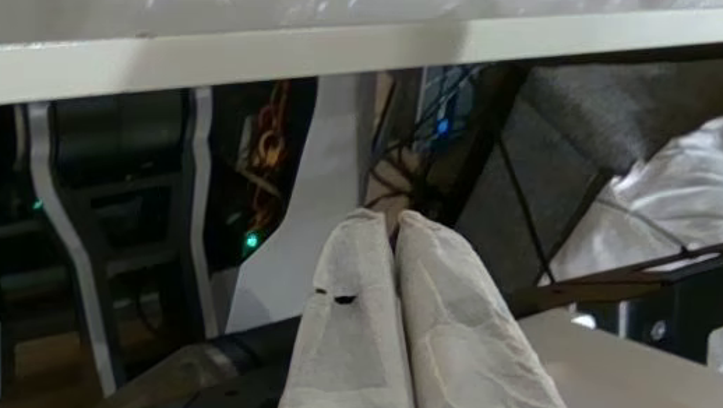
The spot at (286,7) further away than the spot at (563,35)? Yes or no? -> no
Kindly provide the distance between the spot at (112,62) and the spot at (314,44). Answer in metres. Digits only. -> 0.068
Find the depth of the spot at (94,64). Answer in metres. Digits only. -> 0.253
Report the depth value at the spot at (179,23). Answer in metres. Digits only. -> 0.266
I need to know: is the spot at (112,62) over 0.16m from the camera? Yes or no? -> yes
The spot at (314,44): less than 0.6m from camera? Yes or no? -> yes
